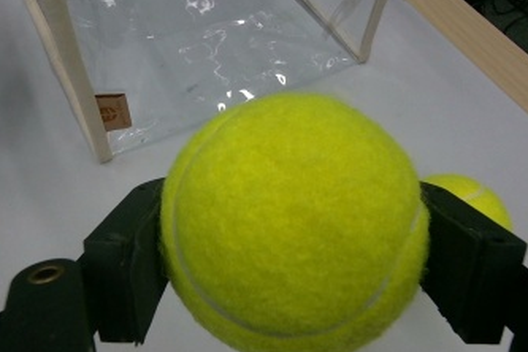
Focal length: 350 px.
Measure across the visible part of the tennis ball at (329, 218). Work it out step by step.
Real size ≈ 5.9 cm
Endpoints: (167, 263), (419, 194)
Size in pixels = sqrt((419 - 167)^2 + (263 - 194)^2) = 261 px
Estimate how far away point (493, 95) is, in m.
0.312
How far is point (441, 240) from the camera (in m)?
0.080
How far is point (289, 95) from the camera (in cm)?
8.2
